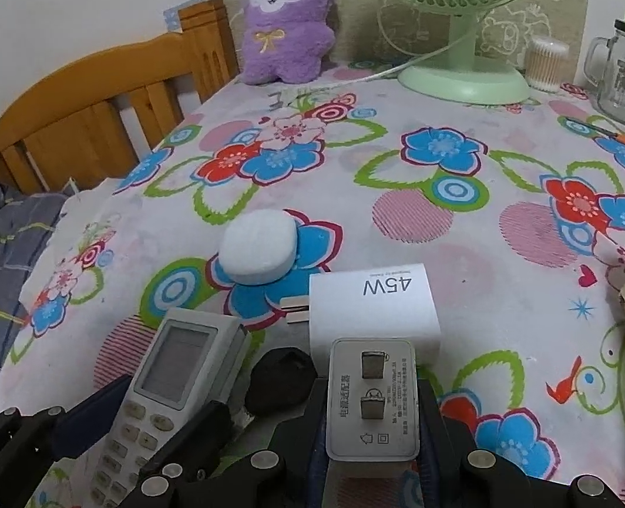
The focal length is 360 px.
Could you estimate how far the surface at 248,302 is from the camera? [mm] 200 millimetres
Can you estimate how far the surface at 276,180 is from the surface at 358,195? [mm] 70 millimetres
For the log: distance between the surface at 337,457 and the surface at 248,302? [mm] 123 millimetres
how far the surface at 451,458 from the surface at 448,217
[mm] 179 millimetres
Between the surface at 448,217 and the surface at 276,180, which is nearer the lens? The surface at 448,217
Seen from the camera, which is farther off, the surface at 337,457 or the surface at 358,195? The surface at 358,195
